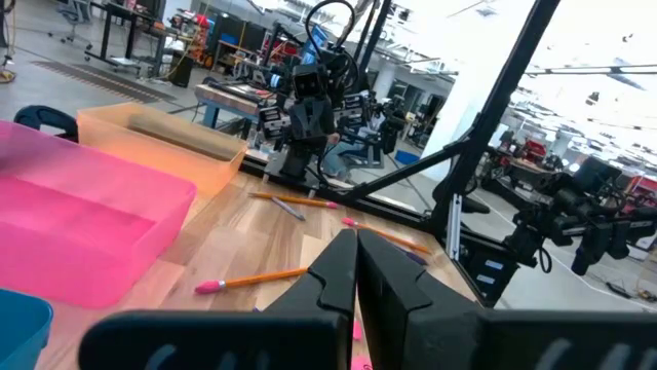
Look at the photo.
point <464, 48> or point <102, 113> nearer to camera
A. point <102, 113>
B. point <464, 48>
A

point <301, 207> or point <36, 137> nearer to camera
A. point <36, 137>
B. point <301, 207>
A

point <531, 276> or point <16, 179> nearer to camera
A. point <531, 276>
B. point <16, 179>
B

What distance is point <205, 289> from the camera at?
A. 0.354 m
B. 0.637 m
A

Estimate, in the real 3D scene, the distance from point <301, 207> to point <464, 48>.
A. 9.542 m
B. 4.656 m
B

